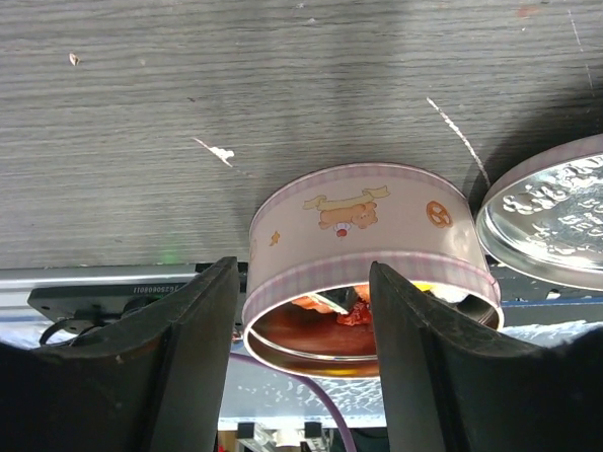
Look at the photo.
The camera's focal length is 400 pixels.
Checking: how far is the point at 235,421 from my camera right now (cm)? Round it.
Approximately 67 centimeters.
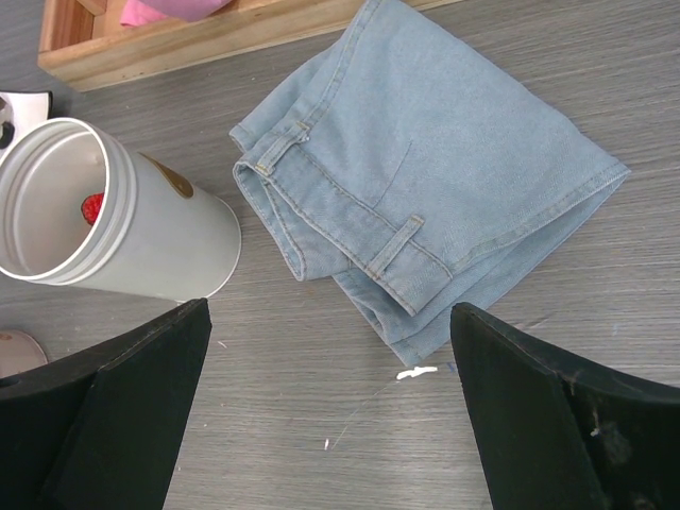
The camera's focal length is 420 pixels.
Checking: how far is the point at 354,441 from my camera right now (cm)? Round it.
Approximately 32 centimeters.
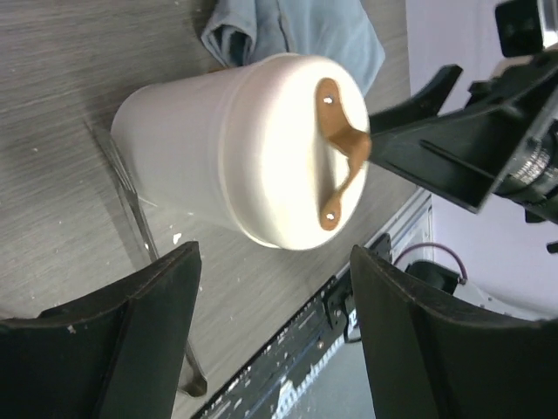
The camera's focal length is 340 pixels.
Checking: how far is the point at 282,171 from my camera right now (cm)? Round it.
Approximately 17 centimeters.
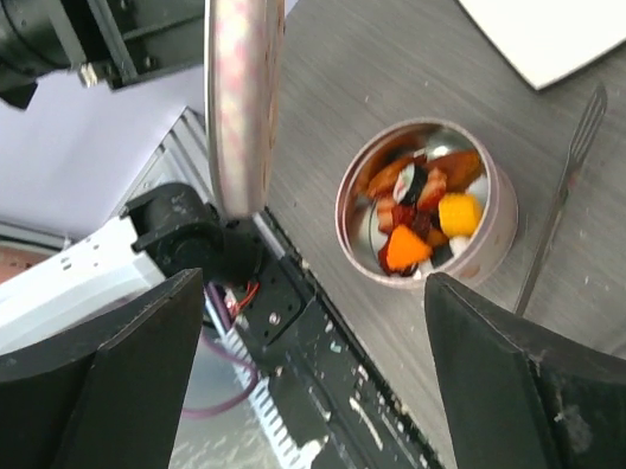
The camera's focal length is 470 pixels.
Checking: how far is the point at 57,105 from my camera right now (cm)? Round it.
Approximately 63 centimeters.
